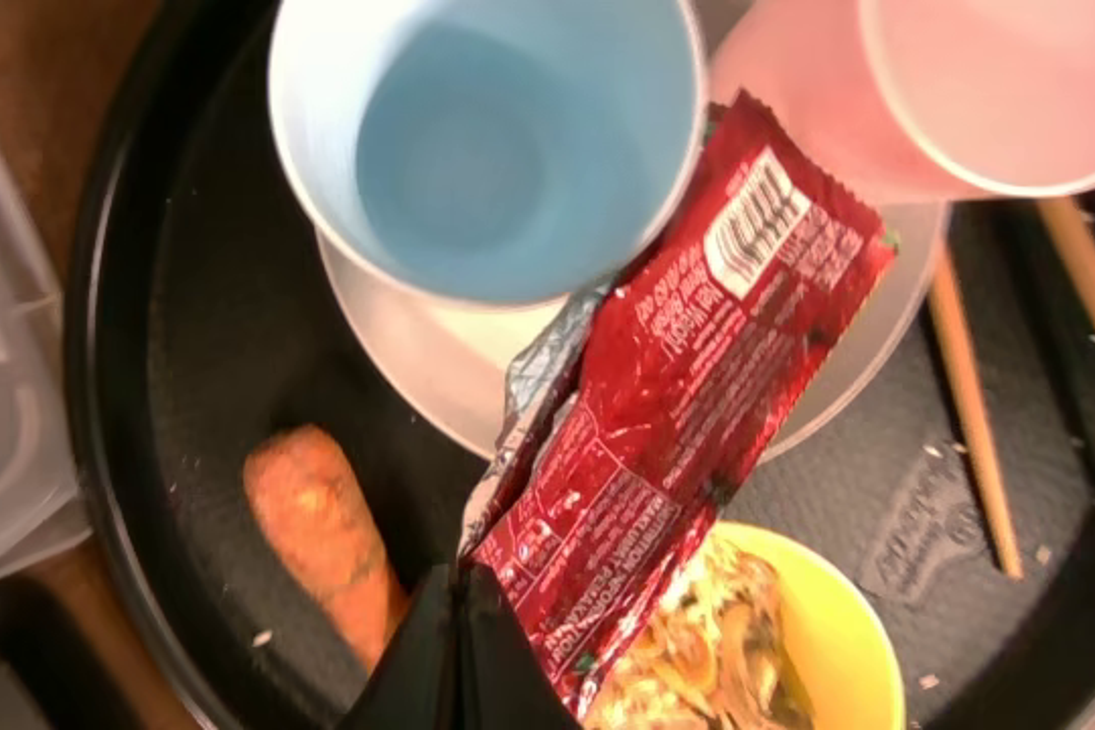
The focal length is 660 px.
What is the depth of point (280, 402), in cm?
20.7
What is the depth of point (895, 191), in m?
0.143
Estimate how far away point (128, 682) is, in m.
0.212
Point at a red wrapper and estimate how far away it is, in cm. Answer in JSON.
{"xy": [722, 321], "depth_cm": 12.0}
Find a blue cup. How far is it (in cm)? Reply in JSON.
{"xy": [489, 120], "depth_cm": 18.4}
